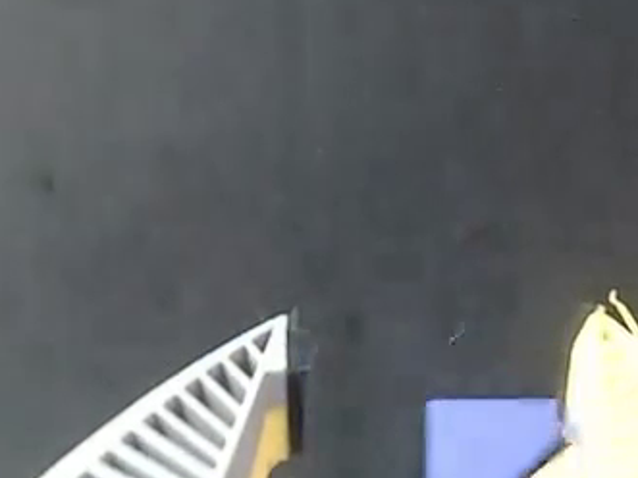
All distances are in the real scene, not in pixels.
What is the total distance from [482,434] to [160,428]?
0.167 m

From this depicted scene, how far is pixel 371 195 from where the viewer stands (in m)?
0.315

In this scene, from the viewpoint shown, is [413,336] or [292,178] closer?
[413,336]

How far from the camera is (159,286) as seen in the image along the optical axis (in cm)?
33.1

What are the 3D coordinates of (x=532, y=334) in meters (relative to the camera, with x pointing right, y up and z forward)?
(0.065, -0.029, 0.268)

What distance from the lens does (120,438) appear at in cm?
10.1

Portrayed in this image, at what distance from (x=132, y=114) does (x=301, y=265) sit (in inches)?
4.75

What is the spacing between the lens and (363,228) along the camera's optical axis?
1.014ft

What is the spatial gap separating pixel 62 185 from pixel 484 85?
0.182m

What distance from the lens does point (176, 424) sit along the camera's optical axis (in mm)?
103

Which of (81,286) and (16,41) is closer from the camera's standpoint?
(81,286)

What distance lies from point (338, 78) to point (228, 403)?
0.256 metres

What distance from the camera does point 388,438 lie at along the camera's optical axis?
270 mm

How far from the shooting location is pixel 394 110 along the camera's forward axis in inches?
12.99

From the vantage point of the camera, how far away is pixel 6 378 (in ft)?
1.107

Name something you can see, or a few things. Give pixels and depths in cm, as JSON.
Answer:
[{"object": "small blue triangle", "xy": [480, 471], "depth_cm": 24.9}]

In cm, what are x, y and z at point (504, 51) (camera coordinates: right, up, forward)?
(6.9, 7.0, 32.4)

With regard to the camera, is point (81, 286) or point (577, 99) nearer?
point (577, 99)
